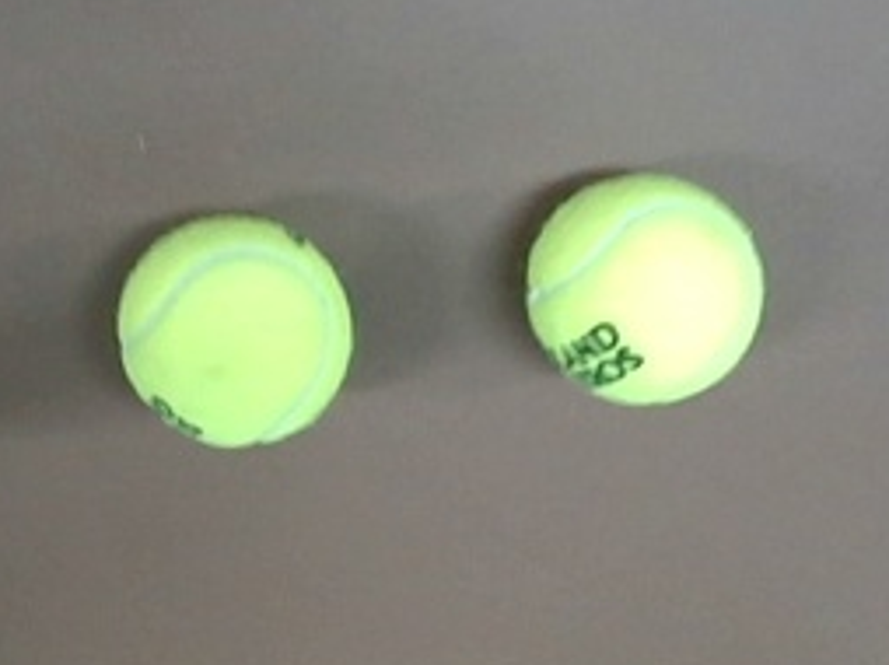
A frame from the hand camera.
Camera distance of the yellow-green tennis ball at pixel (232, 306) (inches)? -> 14.6 in
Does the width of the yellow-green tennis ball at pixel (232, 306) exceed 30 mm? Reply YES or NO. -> YES
